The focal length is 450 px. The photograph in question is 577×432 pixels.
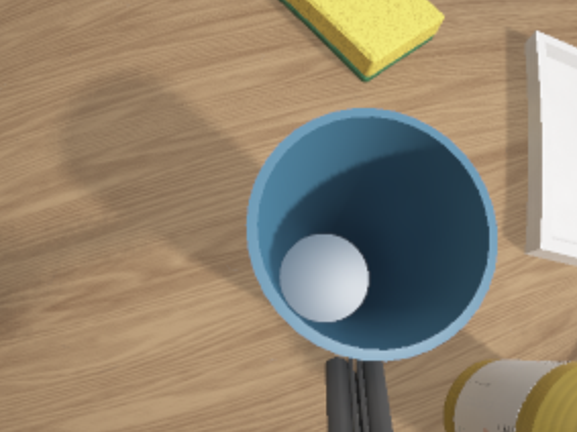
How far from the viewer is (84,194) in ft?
0.779

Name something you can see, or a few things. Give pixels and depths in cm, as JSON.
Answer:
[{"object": "bottle", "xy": [559, 426], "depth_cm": 12.9}, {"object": "sponge", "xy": [351, 1], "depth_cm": 25.3}, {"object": "cup", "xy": [372, 235], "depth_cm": 21.1}]

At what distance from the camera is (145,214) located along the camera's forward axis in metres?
0.237

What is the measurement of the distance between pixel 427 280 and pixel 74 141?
0.209 meters

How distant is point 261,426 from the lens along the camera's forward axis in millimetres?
212

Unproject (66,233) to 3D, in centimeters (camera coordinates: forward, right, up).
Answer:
(23.1, -12.4, -0.9)

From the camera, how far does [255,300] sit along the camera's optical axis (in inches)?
9.02

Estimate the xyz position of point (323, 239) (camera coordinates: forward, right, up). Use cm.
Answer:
(23.6, 1.8, -1.2)

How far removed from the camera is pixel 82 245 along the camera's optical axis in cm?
23.0

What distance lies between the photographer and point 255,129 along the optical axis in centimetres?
25.4

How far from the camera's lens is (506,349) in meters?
0.230

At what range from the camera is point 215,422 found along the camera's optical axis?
211 mm
